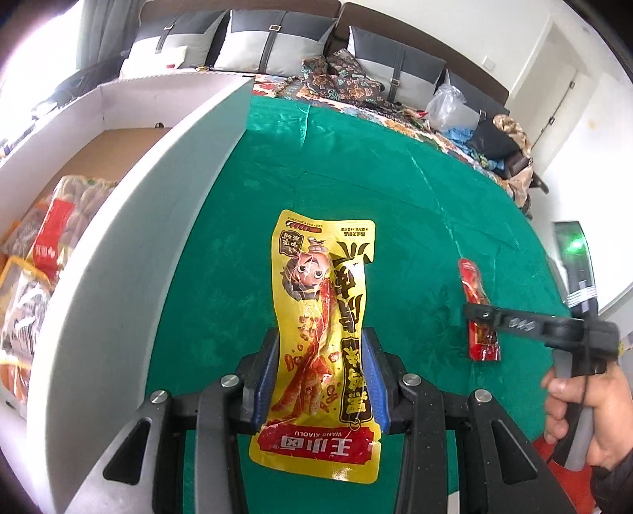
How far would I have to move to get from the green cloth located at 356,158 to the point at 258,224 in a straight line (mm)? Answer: 235 mm
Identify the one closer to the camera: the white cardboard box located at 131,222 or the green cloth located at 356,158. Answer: the white cardboard box
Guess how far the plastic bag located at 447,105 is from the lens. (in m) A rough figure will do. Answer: 0.99 m
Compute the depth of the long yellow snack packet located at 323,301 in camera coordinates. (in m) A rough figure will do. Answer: 0.12 m
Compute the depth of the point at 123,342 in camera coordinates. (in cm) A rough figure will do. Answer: 10 cm
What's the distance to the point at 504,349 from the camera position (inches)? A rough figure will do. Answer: 9 in
